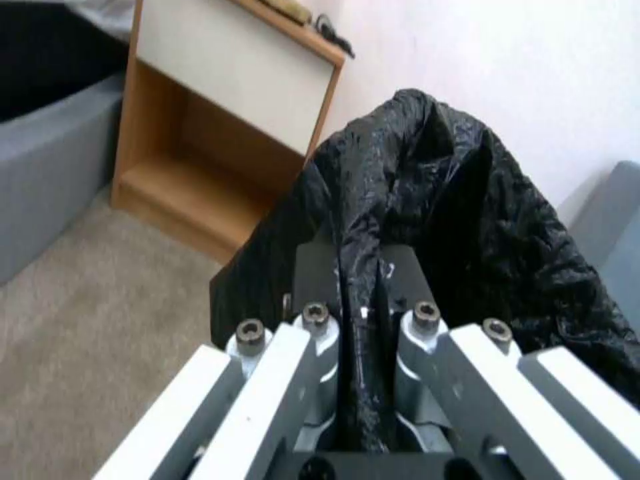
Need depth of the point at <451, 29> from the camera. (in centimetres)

86.7

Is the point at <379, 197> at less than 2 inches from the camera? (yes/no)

no

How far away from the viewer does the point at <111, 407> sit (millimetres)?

462

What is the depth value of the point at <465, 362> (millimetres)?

72

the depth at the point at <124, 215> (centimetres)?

73.8

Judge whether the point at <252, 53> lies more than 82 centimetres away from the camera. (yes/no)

no

